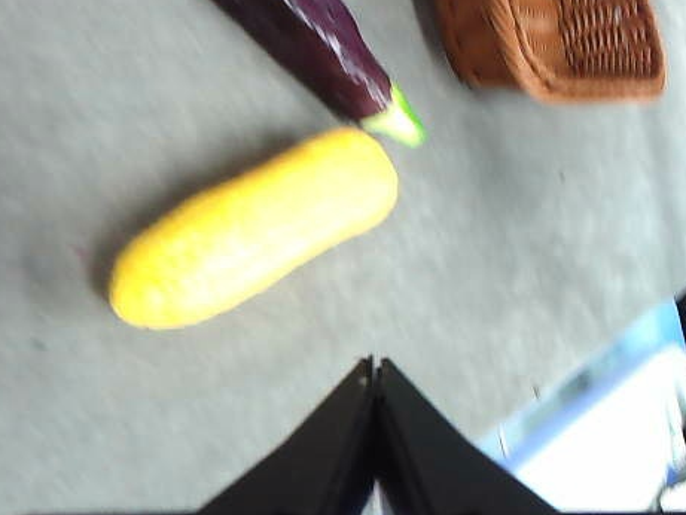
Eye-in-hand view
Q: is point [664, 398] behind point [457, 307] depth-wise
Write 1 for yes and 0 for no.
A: 1
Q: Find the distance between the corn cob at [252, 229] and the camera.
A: Around 24.1 cm
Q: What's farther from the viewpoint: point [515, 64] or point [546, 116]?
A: Point [546, 116]
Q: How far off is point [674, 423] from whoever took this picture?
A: Around 52.6 cm
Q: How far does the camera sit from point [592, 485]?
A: Around 43.0 cm
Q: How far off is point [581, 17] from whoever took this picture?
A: Around 47.2 cm
